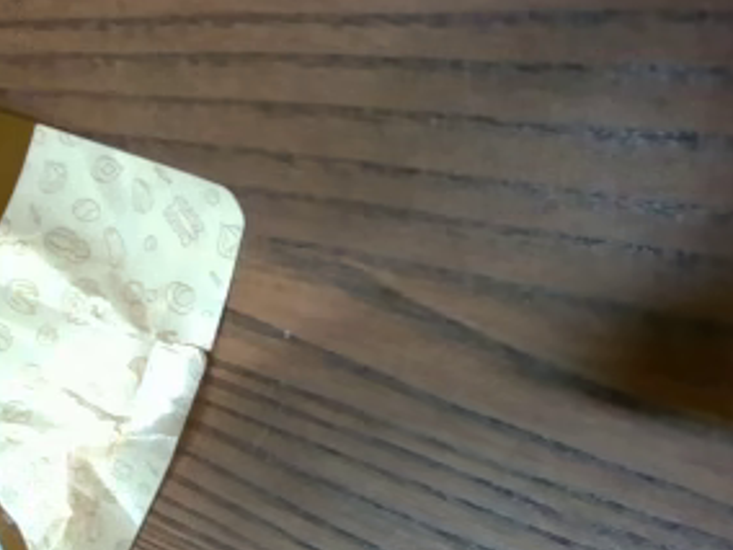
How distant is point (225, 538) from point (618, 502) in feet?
0.225

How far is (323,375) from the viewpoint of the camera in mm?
138

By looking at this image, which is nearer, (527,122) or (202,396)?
(527,122)

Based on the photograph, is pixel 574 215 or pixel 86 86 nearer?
pixel 574 215

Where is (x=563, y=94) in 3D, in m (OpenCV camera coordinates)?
(0.024, -0.023, 0.117)

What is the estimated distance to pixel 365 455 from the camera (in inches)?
5.42

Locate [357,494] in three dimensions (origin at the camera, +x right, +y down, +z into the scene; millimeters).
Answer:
(-2, 37, 140)

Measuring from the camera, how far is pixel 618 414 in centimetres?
12.3

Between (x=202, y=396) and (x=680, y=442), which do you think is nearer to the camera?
(x=680, y=442)

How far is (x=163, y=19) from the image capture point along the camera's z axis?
0.136 m

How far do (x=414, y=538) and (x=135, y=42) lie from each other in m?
0.094

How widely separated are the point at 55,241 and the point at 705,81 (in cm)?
10.0

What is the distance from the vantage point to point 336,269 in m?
0.133

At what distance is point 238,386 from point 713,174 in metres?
0.077

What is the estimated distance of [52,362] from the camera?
0.142 meters

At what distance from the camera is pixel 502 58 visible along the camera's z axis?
11.9cm

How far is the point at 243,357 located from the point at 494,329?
4.3cm

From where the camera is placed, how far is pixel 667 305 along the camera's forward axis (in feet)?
0.386

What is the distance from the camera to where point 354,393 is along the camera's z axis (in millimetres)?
136

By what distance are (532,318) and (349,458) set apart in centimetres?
3.8

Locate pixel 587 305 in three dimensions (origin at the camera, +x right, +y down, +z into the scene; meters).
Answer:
(0.029, 0.005, 0.121)
